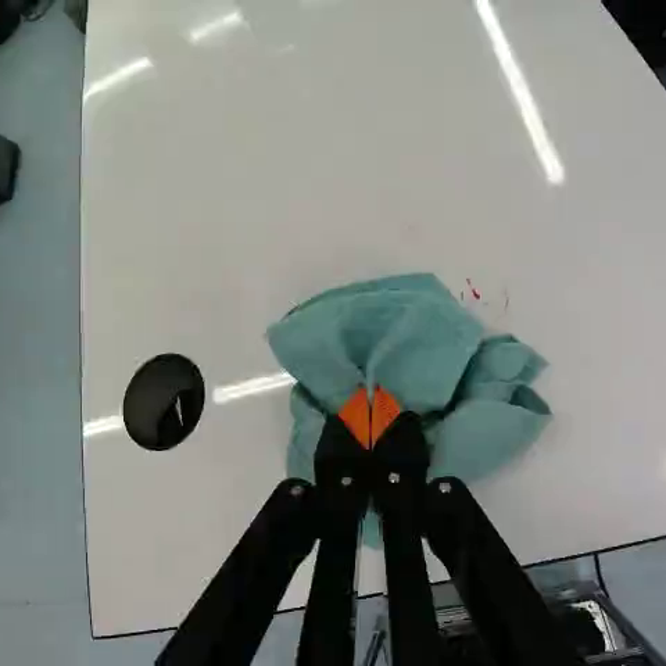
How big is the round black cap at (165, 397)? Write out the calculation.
True size ≈ 8.6 cm
Edges: (141, 447), (185, 359)
Size in the image = √((185 - 141)² + (447 - 359)²) = 98 px
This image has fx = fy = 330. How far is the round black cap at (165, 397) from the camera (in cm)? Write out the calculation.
Depth = focal length × true size / size in the image = 330 × 8.6 / 98 = 29.0 cm
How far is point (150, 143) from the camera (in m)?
0.374
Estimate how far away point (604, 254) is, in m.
0.251
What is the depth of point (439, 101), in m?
0.312
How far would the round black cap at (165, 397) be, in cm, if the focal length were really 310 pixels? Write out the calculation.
Depth = focal length × true size / size in the image = 310 × 8.6 / 98 = 27.2 cm
